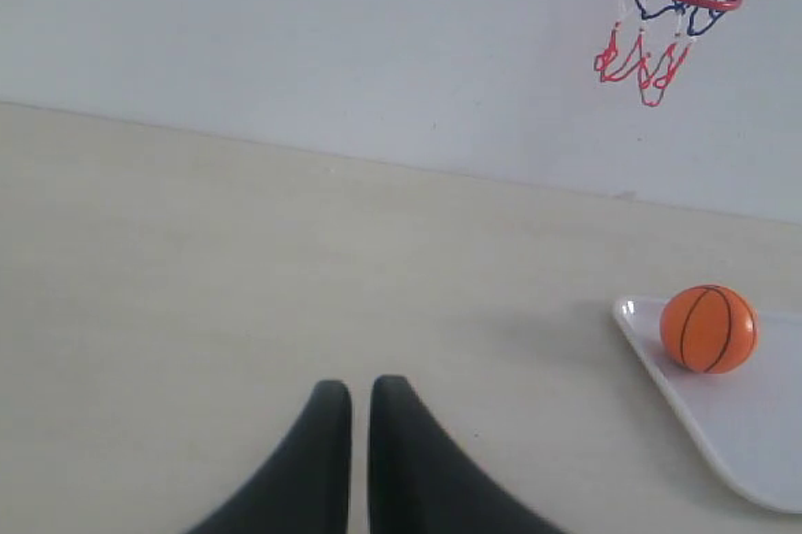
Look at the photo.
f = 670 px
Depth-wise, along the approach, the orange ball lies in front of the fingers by 30.7 cm.
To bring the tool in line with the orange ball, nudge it right.
